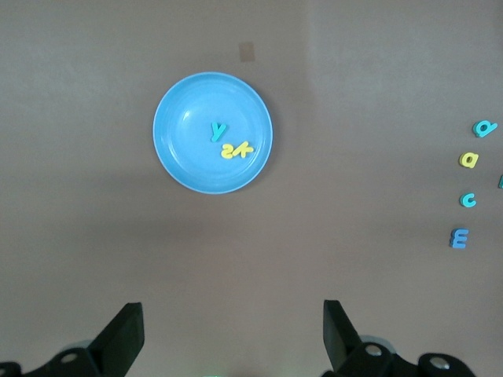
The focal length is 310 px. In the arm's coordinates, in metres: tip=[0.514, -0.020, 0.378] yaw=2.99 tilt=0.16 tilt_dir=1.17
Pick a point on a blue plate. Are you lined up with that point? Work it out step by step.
Blue plate: at (207, 98)
Going straight down, the gripper lands at: (256, 177)
Offset right in the picture ≈ -0.080 m
Offset up in the picture ≈ 0.130 m
Picture right, in the arm's axes = (cos(yaw), sin(yaw)) = (cos(2.99), sin(2.99)) = (-0.989, 0.151)
Picture up, in the arm's axes = (-sin(yaw), cos(yaw)) = (-0.151, -0.989)
Move = offset right · picture right + offset up · picture up = -0.080 · (-0.989, 0.151) + 0.130 · (-0.151, -0.989) = (0.059, -0.141) m
Target = tip + move = (0.514, -0.020) + (0.059, -0.141) = (0.573, -0.161) m
Length of the move = √(0.059² + (-0.141)²) = 0.153 m
Lined up (within 0.02 m)? 0.153 ≥ 0.02, so no
